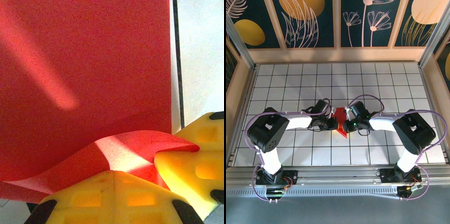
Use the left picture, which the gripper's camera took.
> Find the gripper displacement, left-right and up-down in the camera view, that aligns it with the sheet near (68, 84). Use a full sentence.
The lateral and vertical move bringing the gripper in line with the sheet near (68, 84) is 1.8 cm to the left and 5.0 cm up.
